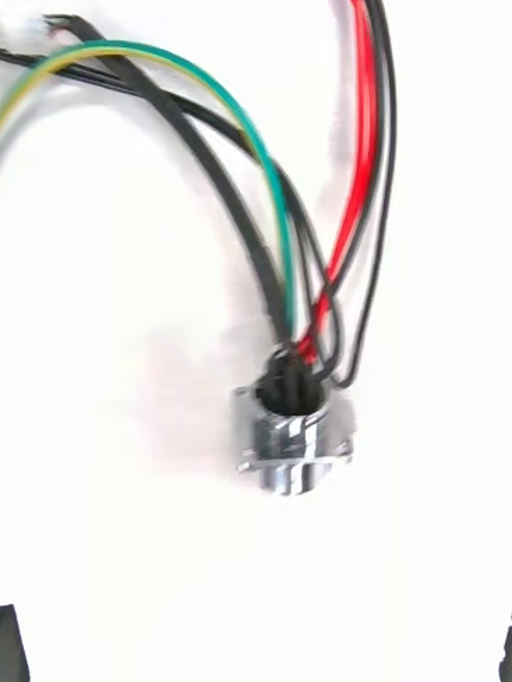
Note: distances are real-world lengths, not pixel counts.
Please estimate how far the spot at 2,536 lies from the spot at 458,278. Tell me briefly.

My estimate is 18.8 centimetres.

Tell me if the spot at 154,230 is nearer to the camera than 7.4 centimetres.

no

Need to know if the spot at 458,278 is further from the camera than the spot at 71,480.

no

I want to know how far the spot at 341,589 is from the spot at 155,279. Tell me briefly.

Straight line: 12.5 centimetres.

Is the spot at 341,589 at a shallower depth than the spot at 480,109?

no

